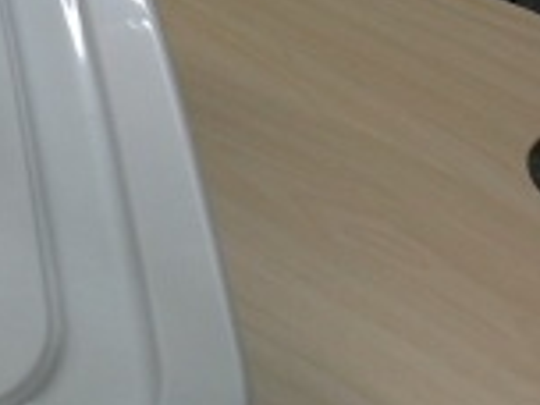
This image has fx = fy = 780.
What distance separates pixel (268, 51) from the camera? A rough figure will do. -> The camera is 40 centimetres from pixel (268, 51).
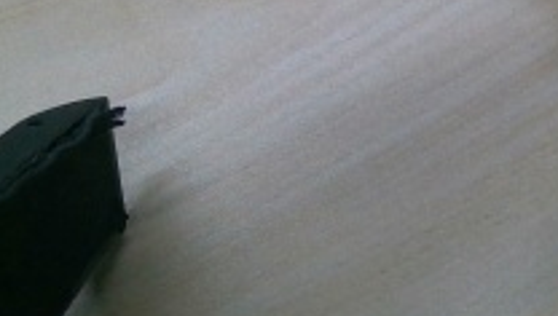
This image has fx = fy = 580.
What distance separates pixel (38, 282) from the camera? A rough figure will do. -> The camera is 7 centimetres from pixel (38, 282).
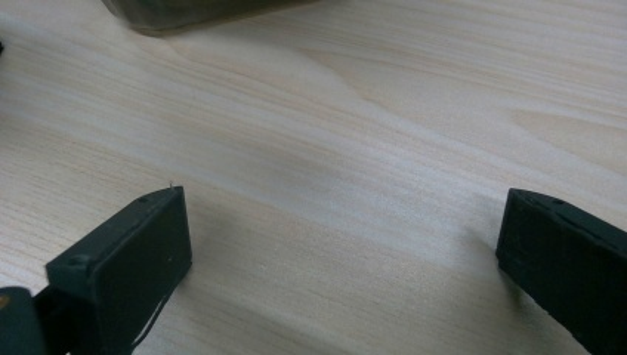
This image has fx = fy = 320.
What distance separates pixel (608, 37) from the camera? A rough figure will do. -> The camera is 14 centimetres from pixel (608, 37).
